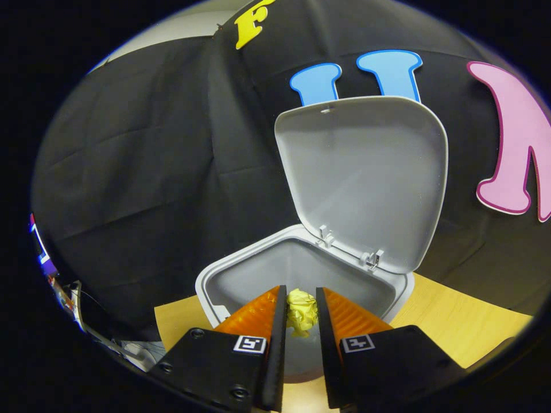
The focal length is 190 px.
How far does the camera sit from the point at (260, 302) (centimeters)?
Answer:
11cm
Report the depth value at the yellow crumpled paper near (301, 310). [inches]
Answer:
4in
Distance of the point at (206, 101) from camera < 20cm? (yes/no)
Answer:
no
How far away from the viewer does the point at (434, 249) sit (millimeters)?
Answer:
288mm
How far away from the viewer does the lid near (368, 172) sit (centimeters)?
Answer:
16cm
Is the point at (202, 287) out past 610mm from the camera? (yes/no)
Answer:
no
